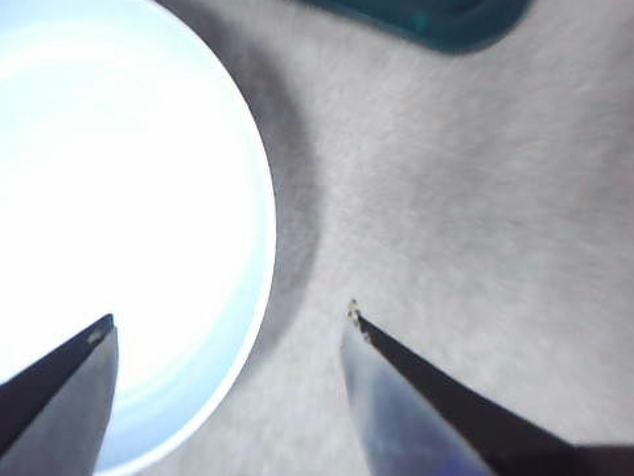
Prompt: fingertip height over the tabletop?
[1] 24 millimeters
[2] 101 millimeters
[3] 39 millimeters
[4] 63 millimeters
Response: [2] 101 millimeters

